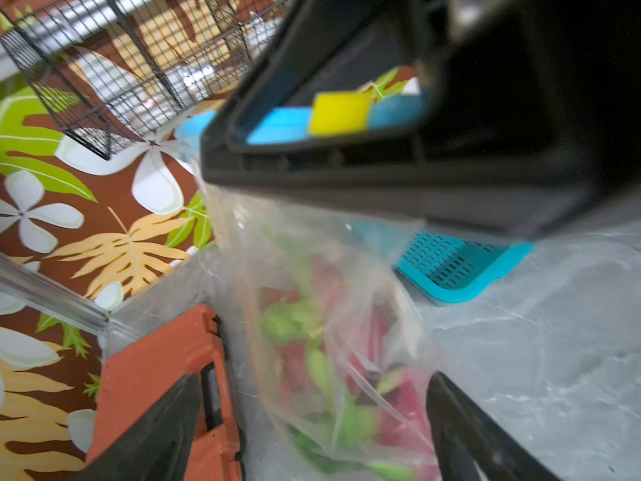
- is the spot at pixel (531, 328) more distant from the lens than the spot at pixel (174, 159)
Return a boolean.
- False
- is the spot at pixel (206, 326) more distant from the lens than the spot at pixel (176, 232)
Return a boolean.
- False
- is the spot at pixel (39, 448) more distant from the lens than the spot at pixel (606, 391)
Return a boolean.
- True
